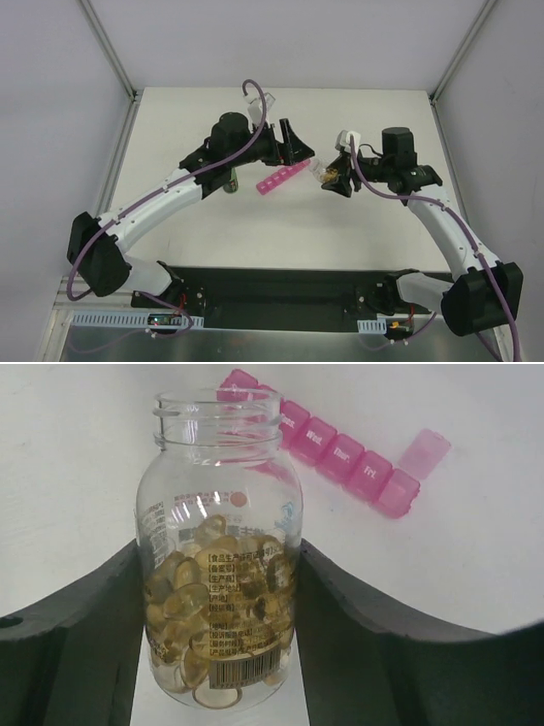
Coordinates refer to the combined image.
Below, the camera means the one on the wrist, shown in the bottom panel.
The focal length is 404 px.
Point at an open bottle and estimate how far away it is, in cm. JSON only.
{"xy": [218, 599], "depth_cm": 10.9}
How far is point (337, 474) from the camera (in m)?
0.35
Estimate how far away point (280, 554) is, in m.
0.11
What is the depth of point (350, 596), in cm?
9.0
